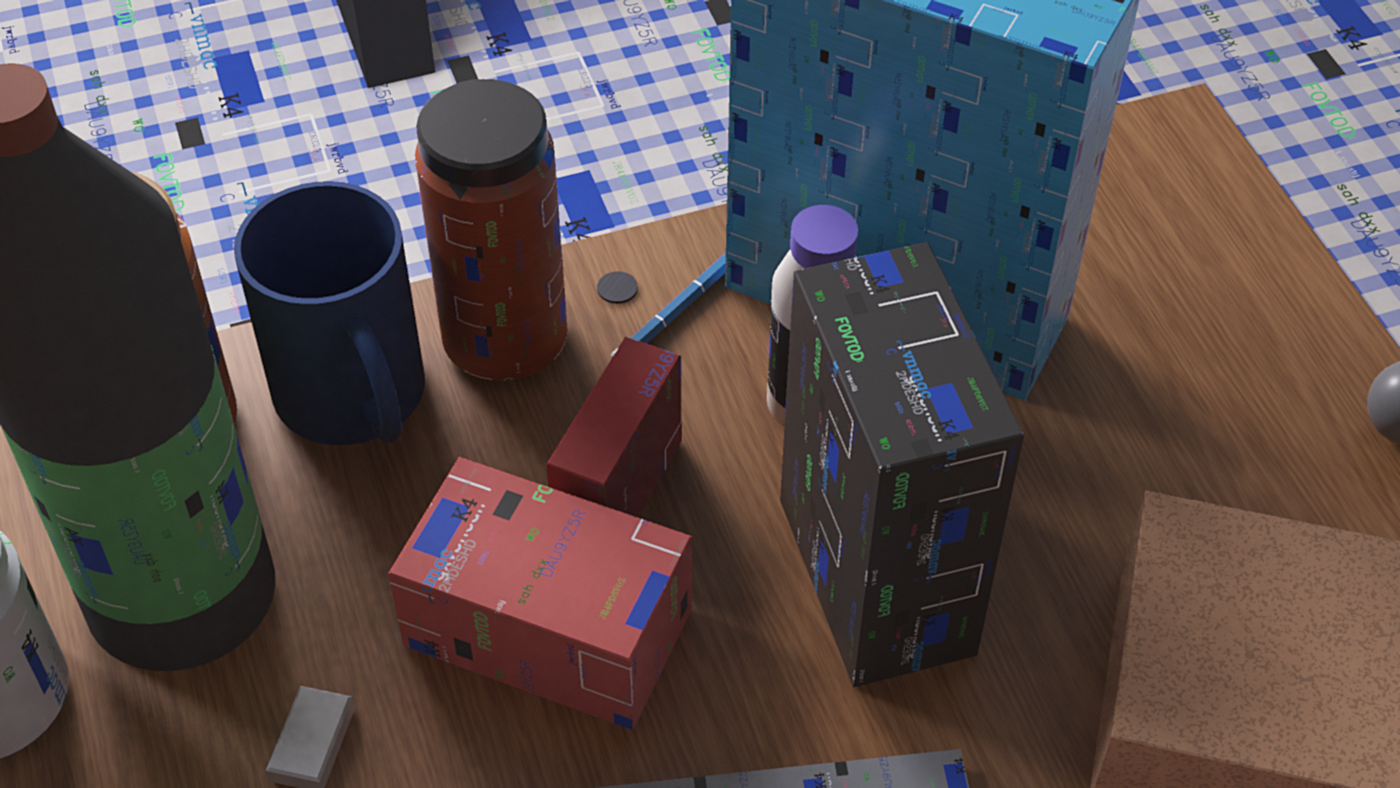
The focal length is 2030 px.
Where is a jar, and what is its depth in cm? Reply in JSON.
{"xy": [492, 228], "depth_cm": 92.4}
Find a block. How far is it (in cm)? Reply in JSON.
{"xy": [310, 738], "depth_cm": 87.7}
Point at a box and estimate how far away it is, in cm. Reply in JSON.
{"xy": [894, 461], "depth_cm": 78.1}
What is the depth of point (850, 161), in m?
0.945
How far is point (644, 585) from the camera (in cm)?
87.0
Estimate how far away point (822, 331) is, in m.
0.822
